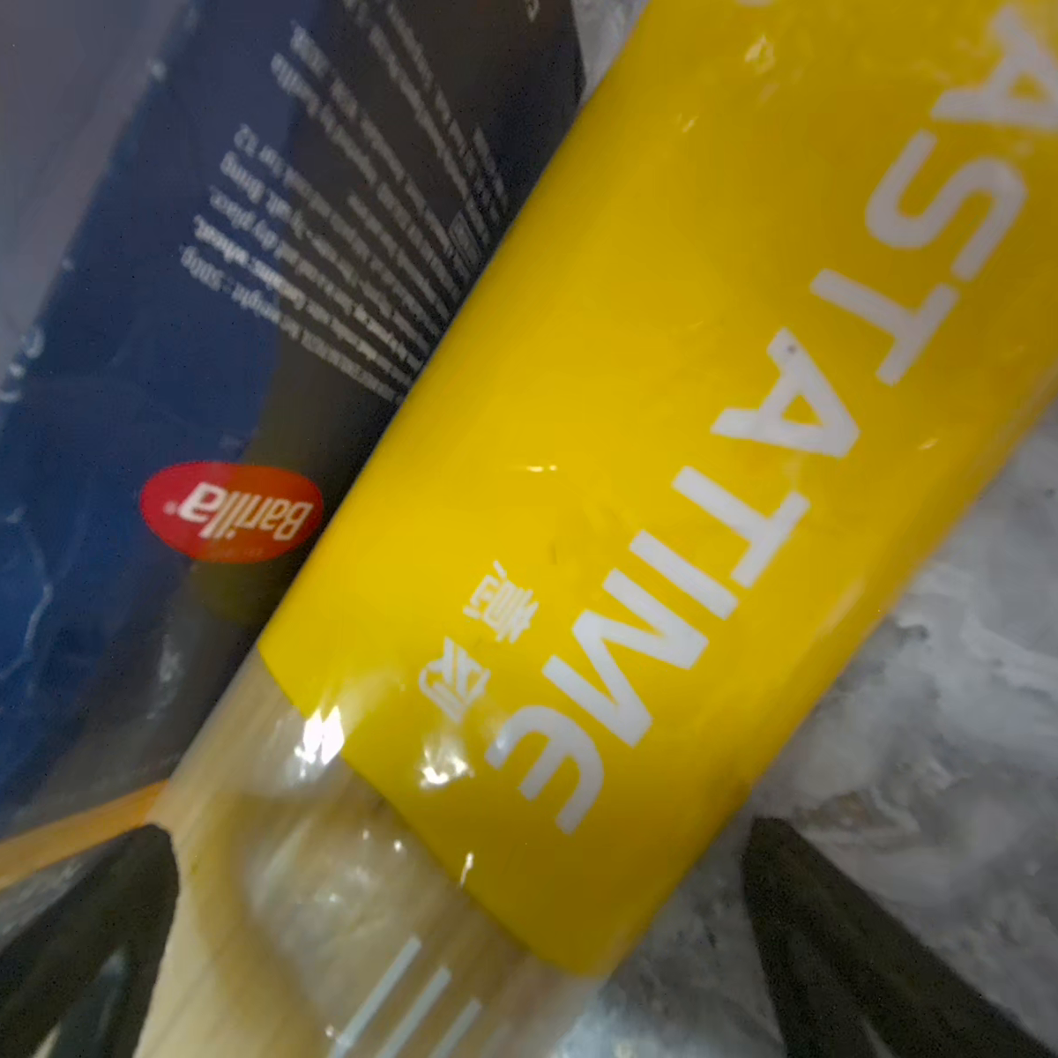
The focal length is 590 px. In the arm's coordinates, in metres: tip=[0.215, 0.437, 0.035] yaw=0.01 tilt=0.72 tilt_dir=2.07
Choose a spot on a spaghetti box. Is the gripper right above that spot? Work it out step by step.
Spaghetti box: pixel (66, 262)
Where the gripper would land: (450, 856)
Offset right in the image ≈ -0.021 m
Offset up in the image ≈ 0.071 m
Image right, in the arm's axes = (cos(yaw), sin(yaw)) = (cos(0.01), sin(0.01)) = (1.000, 0.010)
Image up, in the arm's axes = (-sin(yaw), cos(yaw)) = (-0.010, 1.000)
Move = offset right × image right + offset up × image up = -0.021 × (1.000, 0.010) + 0.071 × (-0.010, 1.000) = (-0.022, 0.071) m
New position = tip + move = (0.215, 0.437) + (-0.022, 0.071) = (0.193, 0.508) m
Distance to move = √((-0.022)² + 0.071²) = 0.074 m
Lined up (within 0.02 m)? 0.074 ≥ 0.02, so no
